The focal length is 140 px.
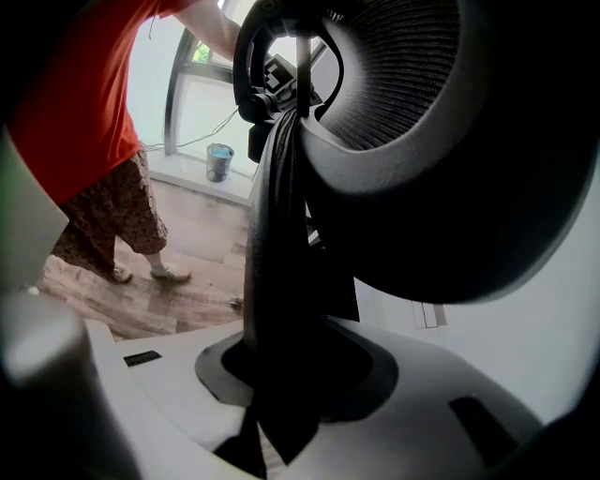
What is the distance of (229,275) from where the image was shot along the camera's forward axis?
0.925 meters

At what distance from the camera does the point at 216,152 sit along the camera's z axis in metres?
0.988

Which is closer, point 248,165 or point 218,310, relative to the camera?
point 218,310

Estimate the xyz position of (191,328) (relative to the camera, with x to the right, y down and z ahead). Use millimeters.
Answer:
(-638, 527, 628)

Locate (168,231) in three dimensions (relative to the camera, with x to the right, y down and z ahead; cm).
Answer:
(-97.2, -6.0, 81.9)

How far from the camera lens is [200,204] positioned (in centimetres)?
106.2

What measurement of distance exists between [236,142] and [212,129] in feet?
0.833

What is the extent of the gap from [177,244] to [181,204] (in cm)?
37.5

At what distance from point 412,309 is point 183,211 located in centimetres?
160.3

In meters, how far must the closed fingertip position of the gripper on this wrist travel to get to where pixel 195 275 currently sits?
0.990

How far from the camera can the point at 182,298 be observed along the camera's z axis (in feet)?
2.245

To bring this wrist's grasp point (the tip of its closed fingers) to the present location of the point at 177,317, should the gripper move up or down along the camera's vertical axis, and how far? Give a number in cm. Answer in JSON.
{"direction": "down", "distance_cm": 40.9}

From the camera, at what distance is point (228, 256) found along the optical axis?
99.1 cm

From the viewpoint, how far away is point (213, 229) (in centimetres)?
102.9

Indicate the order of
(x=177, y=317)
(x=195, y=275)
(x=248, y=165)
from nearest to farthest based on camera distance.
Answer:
(x=177, y=317)
(x=195, y=275)
(x=248, y=165)

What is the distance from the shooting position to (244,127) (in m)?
1.026

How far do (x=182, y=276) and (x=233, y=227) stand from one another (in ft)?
1.823

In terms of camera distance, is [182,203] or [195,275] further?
[182,203]

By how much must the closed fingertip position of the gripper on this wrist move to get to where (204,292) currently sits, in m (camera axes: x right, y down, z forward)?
(-0.607, 0.288, 0.674)

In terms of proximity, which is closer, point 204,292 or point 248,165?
point 204,292

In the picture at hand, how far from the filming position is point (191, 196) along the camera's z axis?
1049 millimetres

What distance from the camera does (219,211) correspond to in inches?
44.70

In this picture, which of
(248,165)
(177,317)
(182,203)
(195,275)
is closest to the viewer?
(177,317)

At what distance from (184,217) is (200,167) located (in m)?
0.553

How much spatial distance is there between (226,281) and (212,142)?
1264mm

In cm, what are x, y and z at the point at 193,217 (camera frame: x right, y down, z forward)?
(-85.8, -17.1, 97.7)
